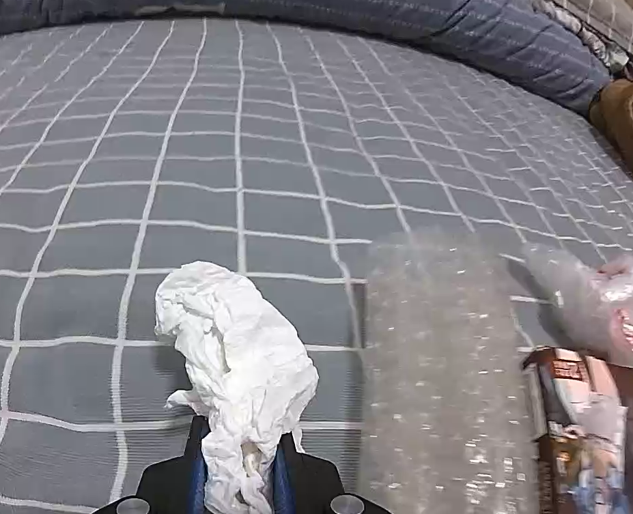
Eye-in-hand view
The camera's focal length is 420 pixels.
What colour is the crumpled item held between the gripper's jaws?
The crumpled item is white.
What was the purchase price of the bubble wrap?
The photo cannot show that.
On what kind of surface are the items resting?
The items are resting on a fabric surface with a grid pattern, which appears to be a bed.
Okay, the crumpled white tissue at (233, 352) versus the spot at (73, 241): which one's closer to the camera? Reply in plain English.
The crumpled white tissue at (233, 352), by the look of it.
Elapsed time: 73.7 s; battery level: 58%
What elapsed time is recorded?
73.7 s
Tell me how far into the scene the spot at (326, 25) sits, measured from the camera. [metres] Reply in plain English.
It's about 0.643 metres away.
